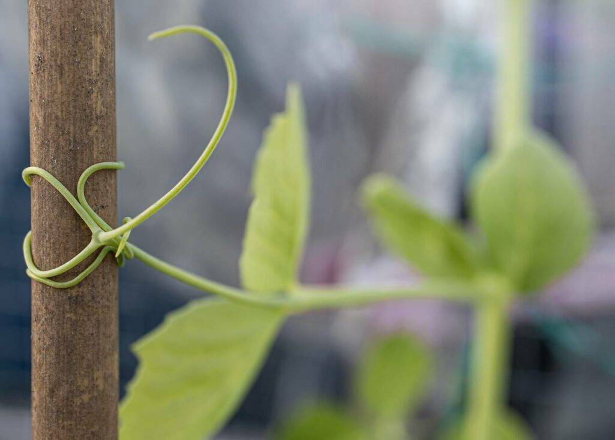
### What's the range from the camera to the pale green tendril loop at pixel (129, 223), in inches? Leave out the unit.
3.6

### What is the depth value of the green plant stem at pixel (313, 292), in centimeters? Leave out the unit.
12.8

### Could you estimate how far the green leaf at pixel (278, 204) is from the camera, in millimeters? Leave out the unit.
115

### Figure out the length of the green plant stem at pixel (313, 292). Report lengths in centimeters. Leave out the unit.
5.0

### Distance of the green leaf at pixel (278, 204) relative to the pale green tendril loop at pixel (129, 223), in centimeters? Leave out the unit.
2.8

